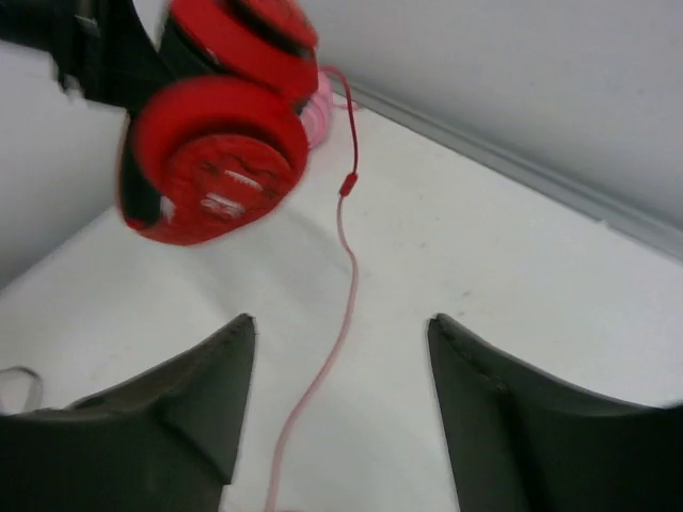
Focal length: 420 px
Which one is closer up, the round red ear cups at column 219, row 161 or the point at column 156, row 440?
The round red ear cups at column 219, row 161 and the point at column 156, row 440 differ in depth, and the closer of them is the point at column 156, row 440.

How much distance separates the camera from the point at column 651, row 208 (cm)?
Looking through the camera, the point at column 651, row 208 is about 52.8 cm away.

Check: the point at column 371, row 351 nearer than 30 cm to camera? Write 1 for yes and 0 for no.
0

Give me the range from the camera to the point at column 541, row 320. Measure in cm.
The distance between the lens and the point at column 541, row 320 is 46.8 cm.

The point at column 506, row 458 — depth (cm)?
In this image, the depth of the point at column 506, row 458 is roughly 7.8 cm.

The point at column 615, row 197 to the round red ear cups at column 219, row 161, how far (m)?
A straight line from the point at column 615, row 197 to the round red ear cups at column 219, row 161 would be 0.552 m long.

